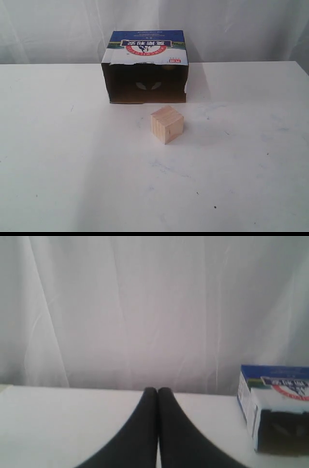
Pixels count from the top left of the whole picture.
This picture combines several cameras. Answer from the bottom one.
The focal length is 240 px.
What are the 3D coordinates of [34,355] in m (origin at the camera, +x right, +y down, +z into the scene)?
(-0.435, 0.052, 0.872)

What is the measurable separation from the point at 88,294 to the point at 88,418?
0.377m

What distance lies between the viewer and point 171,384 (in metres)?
0.845

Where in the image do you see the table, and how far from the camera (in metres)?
[57,419], 0.713 metres

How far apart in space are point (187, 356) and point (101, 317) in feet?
1.008

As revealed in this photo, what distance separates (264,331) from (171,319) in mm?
277

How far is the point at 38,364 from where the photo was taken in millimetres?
885

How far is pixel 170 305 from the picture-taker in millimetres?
714

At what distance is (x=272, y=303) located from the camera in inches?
26.36

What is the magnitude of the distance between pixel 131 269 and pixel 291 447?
0.627m

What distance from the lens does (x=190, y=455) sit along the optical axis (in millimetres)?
64

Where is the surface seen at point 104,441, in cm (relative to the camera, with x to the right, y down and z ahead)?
(-12.9, 26.5, 63.3)

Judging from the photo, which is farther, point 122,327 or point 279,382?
point 122,327

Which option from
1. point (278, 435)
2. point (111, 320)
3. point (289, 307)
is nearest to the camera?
point (278, 435)

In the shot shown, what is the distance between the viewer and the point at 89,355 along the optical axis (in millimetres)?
836

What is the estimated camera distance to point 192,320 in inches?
28.53

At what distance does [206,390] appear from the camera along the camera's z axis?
2.743ft

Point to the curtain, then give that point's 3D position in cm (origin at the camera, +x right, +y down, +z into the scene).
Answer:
(121, 309), at (-10.1, -10.0, 74.3)

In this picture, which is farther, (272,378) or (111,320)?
(111,320)
